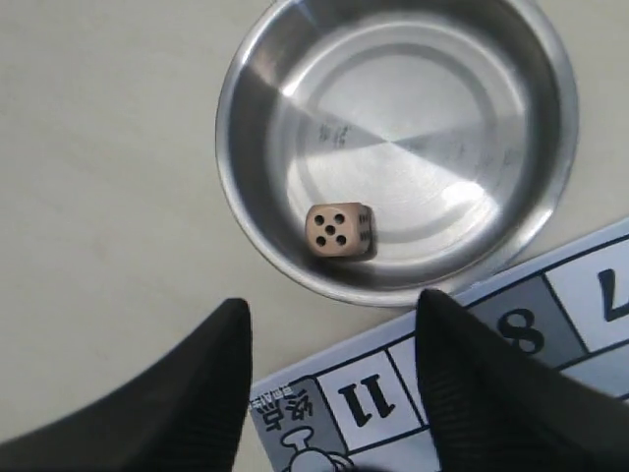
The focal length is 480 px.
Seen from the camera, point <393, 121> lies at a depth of 11.1 inches.
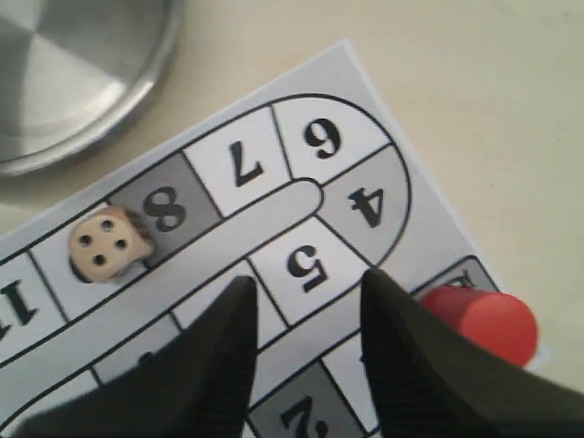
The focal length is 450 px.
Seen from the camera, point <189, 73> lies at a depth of 10.0 inches.
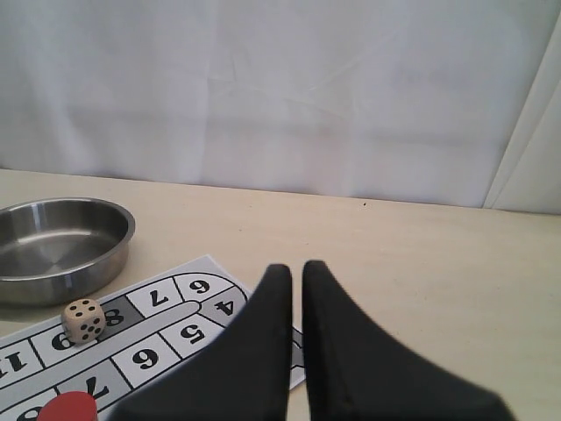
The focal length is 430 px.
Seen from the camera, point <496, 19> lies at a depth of 23.8 inches.
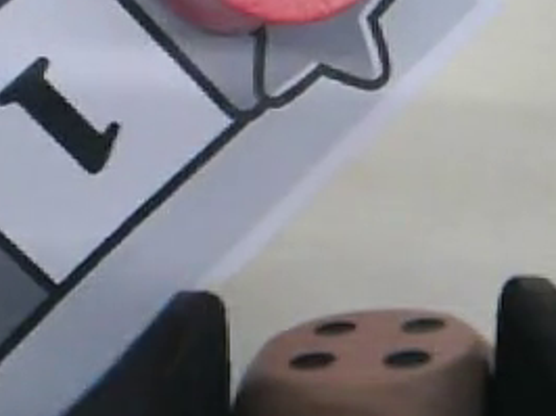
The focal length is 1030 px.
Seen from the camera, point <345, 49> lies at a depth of 8.0 inches.
